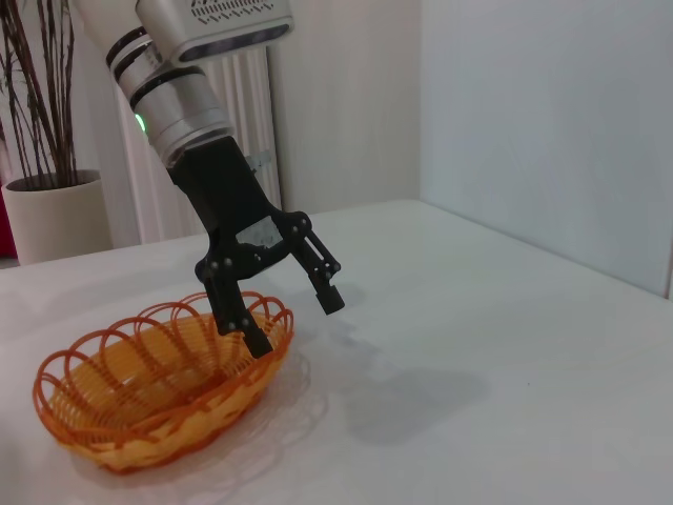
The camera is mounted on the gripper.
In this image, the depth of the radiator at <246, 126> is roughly 1802 mm.
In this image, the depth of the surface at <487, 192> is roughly 754 mm.
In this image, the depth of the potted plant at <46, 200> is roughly 2087 mm.
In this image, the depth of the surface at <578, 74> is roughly 593 mm.
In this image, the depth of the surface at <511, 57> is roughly 674 mm.
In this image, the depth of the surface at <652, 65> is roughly 522 mm.
